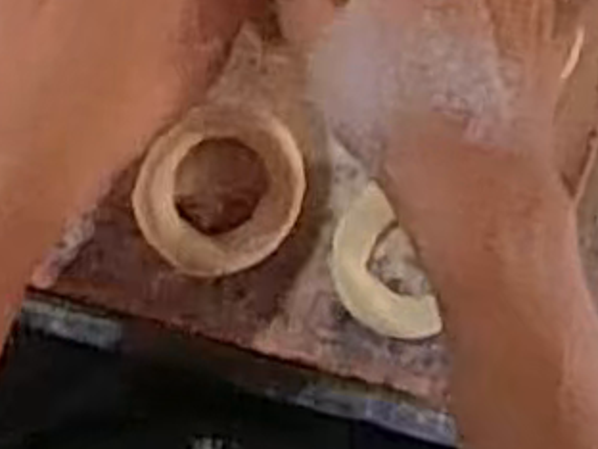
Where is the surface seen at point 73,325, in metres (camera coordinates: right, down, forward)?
(-0.095, 0.043, 0.573)

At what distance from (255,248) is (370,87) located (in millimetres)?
102

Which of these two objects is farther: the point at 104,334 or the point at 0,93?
the point at 104,334

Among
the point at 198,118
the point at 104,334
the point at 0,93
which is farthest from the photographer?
the point at 104,334

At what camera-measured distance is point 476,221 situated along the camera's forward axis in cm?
44.2

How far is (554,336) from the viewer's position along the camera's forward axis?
44.9cm

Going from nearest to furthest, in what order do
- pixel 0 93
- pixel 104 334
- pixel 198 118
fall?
pixel 0 93 < pixel 198 118 < pixel 104 334

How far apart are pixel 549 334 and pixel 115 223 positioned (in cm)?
16.9

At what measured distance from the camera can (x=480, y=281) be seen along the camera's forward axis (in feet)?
1.464

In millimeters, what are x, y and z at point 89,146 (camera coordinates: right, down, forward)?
(-64, -24, 415)

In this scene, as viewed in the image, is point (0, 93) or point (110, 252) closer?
point (0, 93)

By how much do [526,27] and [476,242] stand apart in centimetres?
7.5

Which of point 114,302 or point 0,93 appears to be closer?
point 0,93

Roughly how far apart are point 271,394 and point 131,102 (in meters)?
0.201

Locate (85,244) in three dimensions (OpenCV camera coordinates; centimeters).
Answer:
(-8.2, 0.8, 51.7)

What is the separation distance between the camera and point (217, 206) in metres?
0.519

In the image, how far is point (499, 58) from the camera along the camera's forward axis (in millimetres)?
448

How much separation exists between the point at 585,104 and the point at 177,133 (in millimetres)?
160

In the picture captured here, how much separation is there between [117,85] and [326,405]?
0.223m

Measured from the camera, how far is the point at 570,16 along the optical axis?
47.3cm

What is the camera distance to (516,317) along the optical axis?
0.447m

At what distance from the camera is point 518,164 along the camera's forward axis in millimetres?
443

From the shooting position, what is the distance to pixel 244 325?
0.534m
